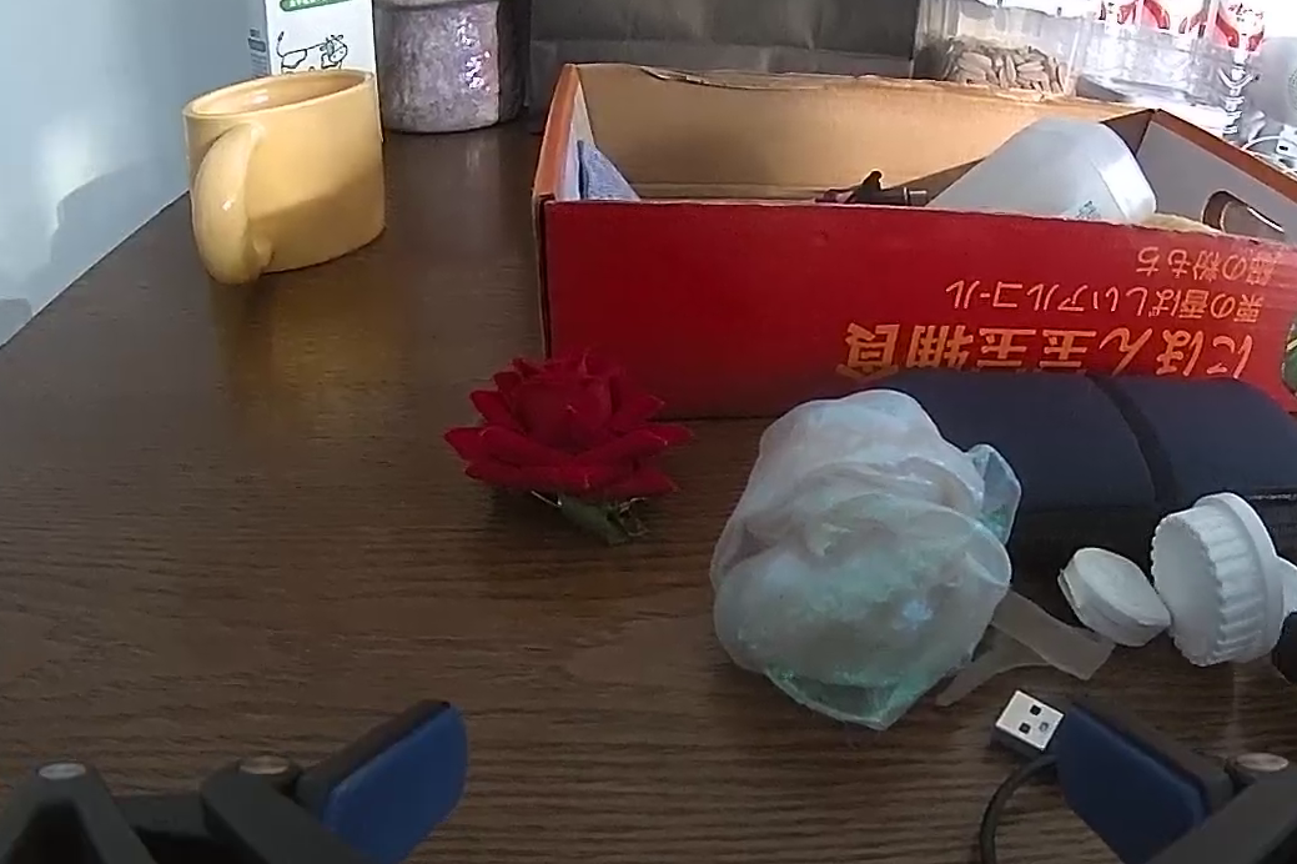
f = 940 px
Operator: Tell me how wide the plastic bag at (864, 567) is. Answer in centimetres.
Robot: 5.6 centimetres
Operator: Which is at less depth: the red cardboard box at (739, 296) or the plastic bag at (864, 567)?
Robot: the plastic bag
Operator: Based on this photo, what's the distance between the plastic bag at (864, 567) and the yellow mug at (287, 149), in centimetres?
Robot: 31.5 centimetres
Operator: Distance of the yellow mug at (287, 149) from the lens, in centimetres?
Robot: 33.9 centimetres
